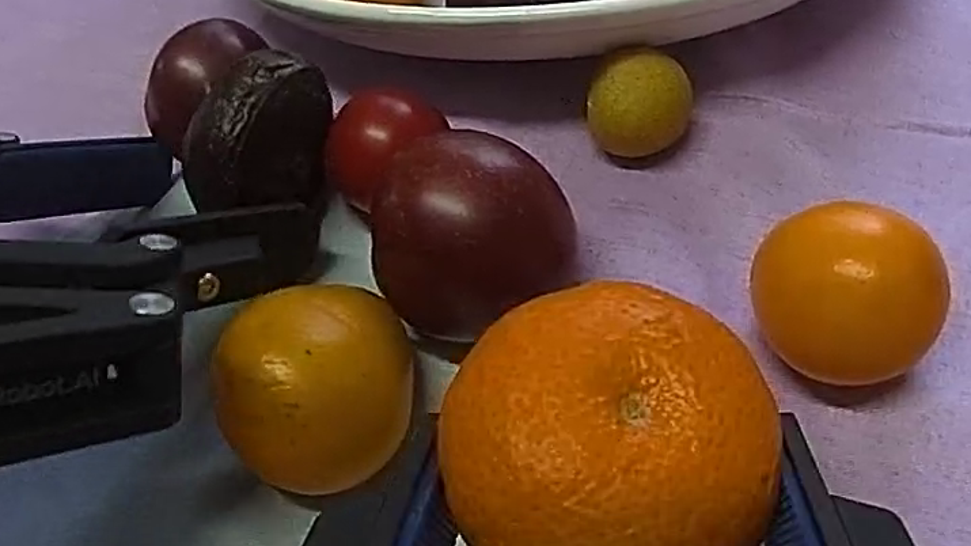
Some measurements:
Q: Which side of the dark wrinkled fruit @ (255,141) needs a block so the small yellow fruit @ (641,99) can't slide sideways into it, left or right, from the camera's view?
A: right
Q: A helper must lay a rope straight from the camera to one object. Which requires the shortest rope, the large orange @ (610,429) or the small yellow fruit @ (641,99)?
A: the large orange
Q: If we want the dark wrinkled fruit @ (255,141) and the large orange @ (610,429) less likely to touch, which way should the large orange @ (610,429) be nudged sideways in the picture, right or left?
A: right
Q: Comparing closeness to the camera, which of these claims is accurate: the small yellow fruit @ (641,99) is nearer or the large orange @ (610,429) is nearer?
A: the large orange is nearer
Q: Rotate this image 180 degrees: would the small yellow fruit @ (641,99) then appear lower than the large orange @ (610,429)?
A: yes
